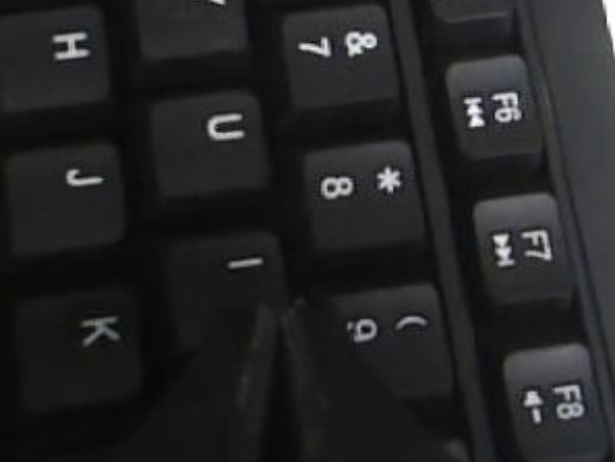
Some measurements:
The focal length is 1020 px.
Q1. camera to point <427, 276> distance pls
Roughly is fine.
A1. 133 millimeters

Q2. Figure out whether point <276, 421> or point <415, 402> is nearer the camera.
A2. Point <276, 421>

Q3. How far into the scene is point <5, 334>, counting from the camera? Roughly is fine.
A3. 127 millimeters

Q4. Depth to point <90, 233>, please. Roughly is fine.
A4. 129 millimeters

